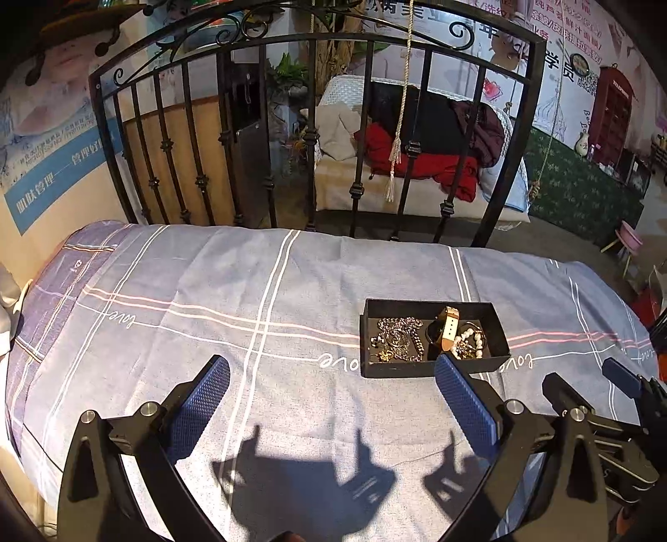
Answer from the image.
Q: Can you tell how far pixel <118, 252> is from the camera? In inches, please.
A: 16.5 inches.
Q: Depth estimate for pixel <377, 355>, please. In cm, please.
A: 31.7 centimeters.
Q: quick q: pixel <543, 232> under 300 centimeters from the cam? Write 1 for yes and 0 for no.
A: 1
